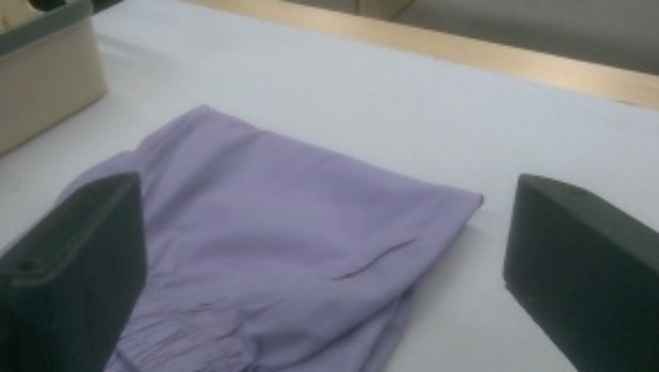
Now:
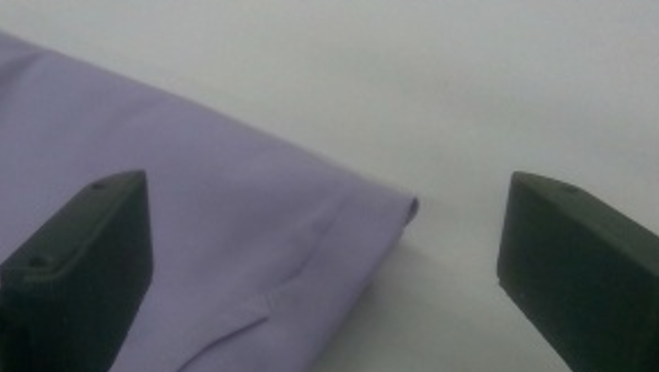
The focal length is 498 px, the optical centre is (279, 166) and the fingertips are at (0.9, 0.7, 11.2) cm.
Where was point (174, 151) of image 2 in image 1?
[341, 181]
